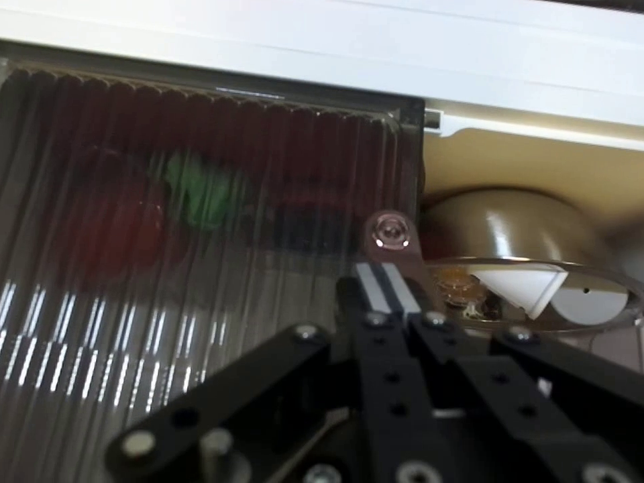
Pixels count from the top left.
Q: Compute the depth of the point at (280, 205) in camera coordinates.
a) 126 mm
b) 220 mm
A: b)
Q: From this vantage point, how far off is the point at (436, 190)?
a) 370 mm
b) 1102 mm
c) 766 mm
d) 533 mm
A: a)
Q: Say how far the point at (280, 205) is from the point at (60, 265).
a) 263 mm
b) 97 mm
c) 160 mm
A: b)
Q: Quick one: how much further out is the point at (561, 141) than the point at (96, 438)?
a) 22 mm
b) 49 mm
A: b)
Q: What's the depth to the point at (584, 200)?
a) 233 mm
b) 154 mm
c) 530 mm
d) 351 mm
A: d)
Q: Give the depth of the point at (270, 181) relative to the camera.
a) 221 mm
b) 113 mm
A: a)
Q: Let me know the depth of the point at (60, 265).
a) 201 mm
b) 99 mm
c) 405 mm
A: a)
